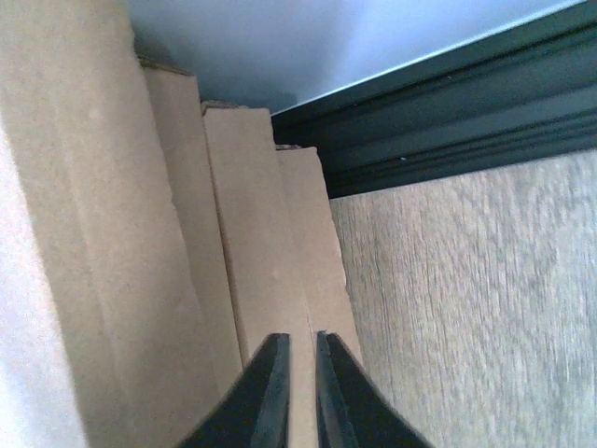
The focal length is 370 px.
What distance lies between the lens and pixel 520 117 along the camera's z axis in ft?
0.485

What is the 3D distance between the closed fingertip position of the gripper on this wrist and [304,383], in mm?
64

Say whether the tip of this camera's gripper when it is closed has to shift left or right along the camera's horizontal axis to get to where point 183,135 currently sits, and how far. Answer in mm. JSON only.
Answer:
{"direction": "left", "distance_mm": 38}

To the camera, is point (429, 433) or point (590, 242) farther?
point (429, 433)

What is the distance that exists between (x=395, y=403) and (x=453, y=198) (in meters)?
0.105

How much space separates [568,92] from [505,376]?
117 mm

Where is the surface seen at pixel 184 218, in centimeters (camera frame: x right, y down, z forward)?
(-3.5, -0.2, 11.4)

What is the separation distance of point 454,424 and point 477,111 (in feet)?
0.491

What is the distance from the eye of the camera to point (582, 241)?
13.2 centimetres

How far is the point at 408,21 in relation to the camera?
15.9cm

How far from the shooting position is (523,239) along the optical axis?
0.463 ft

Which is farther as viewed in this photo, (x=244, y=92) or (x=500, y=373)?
(x=244, y=92)

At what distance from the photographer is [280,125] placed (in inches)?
9.83

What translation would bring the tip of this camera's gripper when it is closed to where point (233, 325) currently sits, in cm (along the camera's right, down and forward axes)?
(-2.4, 0.1, 3.2)

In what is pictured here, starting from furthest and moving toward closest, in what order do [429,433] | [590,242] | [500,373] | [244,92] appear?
[244,92] → [429,433] → [500,373] → [590,242]

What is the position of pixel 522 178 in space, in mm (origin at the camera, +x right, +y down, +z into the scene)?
(87, -17, 138)

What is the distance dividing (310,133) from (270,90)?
0.132 ft

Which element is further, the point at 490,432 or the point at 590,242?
the point at 490,432

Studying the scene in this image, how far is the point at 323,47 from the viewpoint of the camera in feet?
0.563

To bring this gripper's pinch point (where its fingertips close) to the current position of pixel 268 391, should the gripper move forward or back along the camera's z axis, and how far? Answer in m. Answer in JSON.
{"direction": "back", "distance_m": 0.031}

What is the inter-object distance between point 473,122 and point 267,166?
9.2cm

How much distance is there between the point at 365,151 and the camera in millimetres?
185

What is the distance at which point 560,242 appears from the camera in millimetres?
135

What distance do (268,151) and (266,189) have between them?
16 mm

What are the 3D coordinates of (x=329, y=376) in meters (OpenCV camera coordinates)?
(0.007, 0.031, 0.074)

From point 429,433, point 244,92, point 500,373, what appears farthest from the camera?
point 244,92

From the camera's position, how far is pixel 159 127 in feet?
0.361
